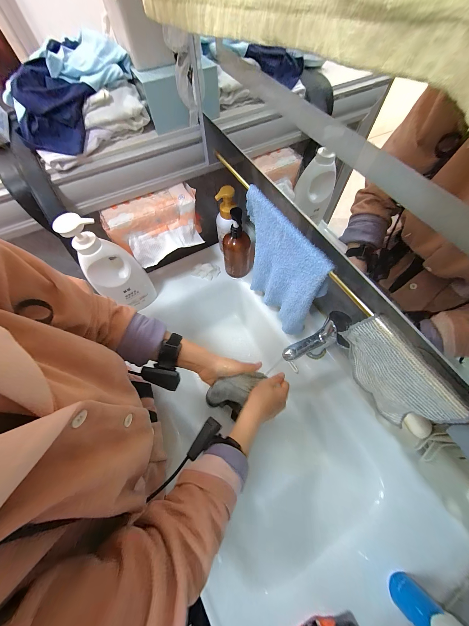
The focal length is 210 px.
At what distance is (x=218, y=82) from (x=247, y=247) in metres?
0.333

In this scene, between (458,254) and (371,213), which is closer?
(458,254)

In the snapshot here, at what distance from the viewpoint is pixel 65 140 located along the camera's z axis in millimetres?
389

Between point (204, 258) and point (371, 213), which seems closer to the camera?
point (371, 213)

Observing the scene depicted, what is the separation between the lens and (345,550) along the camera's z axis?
42.2 centimetres

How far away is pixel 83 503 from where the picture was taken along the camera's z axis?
0.169 metres

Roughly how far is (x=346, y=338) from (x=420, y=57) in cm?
28.1

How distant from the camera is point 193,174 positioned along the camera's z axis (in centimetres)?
50.8

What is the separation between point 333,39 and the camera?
13.8 cm

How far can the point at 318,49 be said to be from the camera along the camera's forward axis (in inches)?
5.83

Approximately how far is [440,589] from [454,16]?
2.306 ft

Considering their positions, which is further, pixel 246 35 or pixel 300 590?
pixel 300 590

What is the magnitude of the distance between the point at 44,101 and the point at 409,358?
2.257 ft

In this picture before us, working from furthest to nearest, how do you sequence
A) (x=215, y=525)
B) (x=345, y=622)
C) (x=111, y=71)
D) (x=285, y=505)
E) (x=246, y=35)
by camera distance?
(x=285, y=505)
(x=111, y=71)
(x=345, y=622)
(x=215, y=525)
(x=246, y=35)

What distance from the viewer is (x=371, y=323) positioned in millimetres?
268

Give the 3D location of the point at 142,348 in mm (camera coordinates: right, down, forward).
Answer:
(-169, 66, 383)

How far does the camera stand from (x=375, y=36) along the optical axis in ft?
0.386

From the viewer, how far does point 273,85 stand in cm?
21.1

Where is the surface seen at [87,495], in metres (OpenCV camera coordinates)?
(-0.119, 0.148, 0.170)

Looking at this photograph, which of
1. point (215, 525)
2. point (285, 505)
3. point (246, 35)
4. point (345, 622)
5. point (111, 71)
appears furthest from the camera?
point (285, 505)

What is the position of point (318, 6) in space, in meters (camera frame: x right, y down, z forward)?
(0.056, -0.201, 0.138)

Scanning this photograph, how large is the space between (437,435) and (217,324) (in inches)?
22.26

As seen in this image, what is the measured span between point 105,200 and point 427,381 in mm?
643
